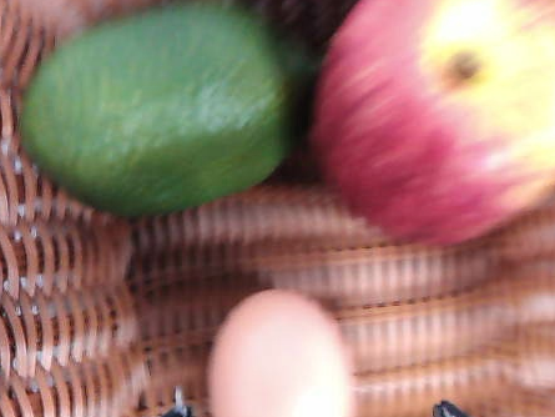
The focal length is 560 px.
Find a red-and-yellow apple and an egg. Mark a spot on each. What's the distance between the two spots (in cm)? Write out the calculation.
Red-and-yellow apple: pixel (460, 93), depth ≈ 13.2 cm
Egg: pixel (281, 380), depth ≈ 16.1 cm
Difference in the image plane ≈ 8.4 cm
Depth difference = 16.1 - 13.2 = 2.9 cm
Distance = √(difference in the image plane² + depth difference²) = √(8.4² + 2.9²) = 8.9 cm
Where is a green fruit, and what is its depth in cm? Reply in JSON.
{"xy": [170, 107], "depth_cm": 14.7}
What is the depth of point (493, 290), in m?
0.20
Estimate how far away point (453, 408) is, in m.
0.12
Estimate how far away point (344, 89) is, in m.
0.14
